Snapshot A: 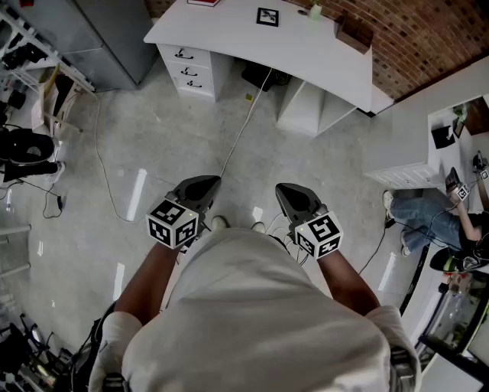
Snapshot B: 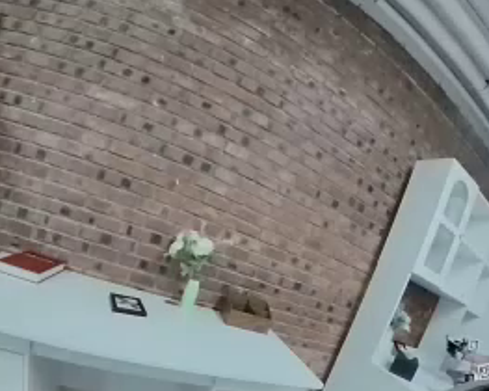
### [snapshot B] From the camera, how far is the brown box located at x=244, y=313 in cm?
107.1

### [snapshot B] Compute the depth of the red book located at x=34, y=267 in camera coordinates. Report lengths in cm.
87.0

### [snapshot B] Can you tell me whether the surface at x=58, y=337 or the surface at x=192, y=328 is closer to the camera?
surface at x=58, y=337

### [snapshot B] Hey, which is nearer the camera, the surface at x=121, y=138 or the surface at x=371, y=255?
surface at x=121, y=138

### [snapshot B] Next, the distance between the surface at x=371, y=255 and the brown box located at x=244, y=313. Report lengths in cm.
86.7

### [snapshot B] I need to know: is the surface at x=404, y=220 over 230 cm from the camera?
no

